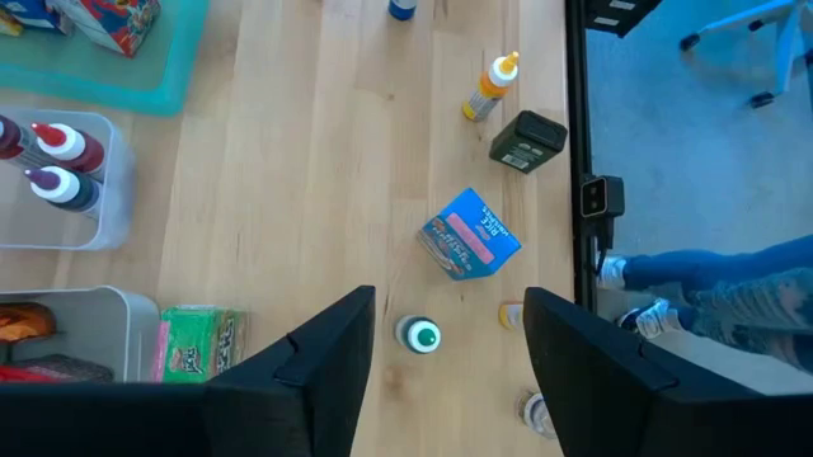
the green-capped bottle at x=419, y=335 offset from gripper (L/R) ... Left: 0.1 inches.
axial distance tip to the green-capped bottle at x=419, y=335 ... 8.5 inches.
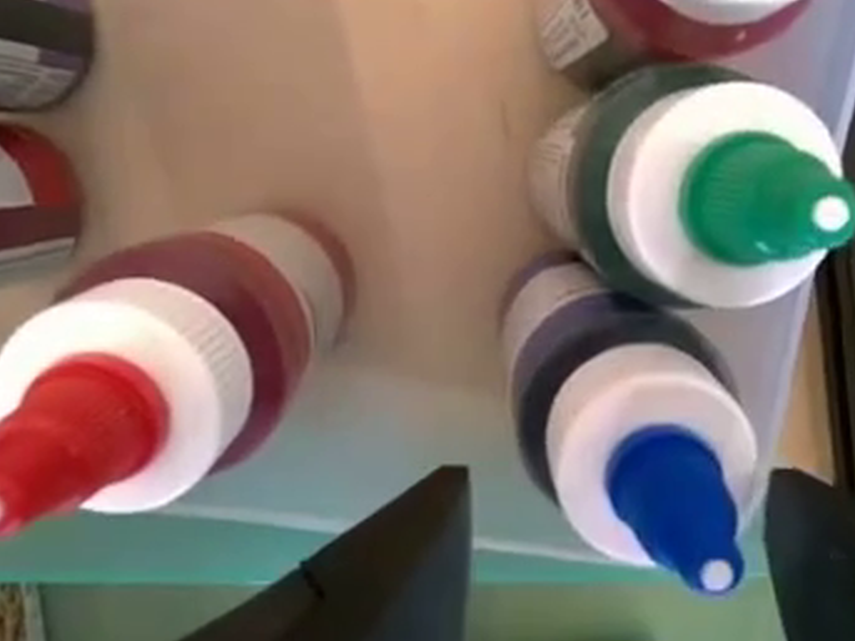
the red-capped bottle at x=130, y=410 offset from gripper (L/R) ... Left: 2.3 inches.
